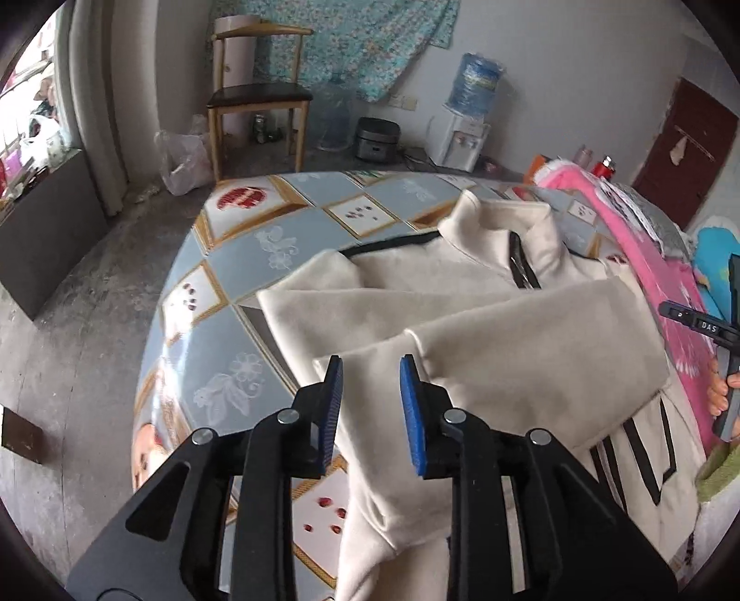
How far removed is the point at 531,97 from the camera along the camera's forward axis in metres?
1.35

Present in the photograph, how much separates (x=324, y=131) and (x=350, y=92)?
0.27m

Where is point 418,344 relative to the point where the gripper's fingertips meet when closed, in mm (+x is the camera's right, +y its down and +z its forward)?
(32, -1, 62)

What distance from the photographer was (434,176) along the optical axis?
0.41m

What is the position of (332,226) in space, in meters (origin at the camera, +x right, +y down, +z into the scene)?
(-0.042, -0.072, 0.294)

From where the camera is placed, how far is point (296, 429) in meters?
0.07

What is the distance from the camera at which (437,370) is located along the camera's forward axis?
190 millimetres

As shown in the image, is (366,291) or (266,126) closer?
(366,291)

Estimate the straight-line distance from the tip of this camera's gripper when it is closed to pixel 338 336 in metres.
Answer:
0.07

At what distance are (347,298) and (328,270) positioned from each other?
31 millimetres

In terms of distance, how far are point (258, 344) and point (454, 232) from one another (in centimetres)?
22.0

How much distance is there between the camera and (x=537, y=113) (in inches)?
56.81

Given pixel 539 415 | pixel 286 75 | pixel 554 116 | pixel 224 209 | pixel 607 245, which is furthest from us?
pixel 554 116

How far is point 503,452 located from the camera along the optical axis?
0.06 meters

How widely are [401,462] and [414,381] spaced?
7.5cm

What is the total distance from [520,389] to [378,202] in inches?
10.29

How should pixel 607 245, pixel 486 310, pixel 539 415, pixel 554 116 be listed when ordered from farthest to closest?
pixel 554 116
pixel 607 245
pixel 486 310
pixel 539 415

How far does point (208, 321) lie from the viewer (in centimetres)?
19.7

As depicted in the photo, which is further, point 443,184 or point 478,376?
point 443,184

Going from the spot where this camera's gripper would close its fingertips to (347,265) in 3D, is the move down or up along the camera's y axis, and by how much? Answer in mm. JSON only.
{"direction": "up", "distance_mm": 59}

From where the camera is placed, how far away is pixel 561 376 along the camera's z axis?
0.654 feet

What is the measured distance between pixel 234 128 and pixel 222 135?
0.569 ft

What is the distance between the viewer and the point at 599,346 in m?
0.23

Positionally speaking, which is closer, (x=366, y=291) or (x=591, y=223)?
(x=366, y=291)

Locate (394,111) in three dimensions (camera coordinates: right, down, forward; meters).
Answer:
(0.135, -1.130, 1.487)

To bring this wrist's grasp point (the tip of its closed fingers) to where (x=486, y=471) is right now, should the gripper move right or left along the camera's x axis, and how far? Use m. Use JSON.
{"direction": "right", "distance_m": 0.027}

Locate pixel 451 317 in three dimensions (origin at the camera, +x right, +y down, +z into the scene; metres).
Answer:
(0.061, 0.018, 0.216)
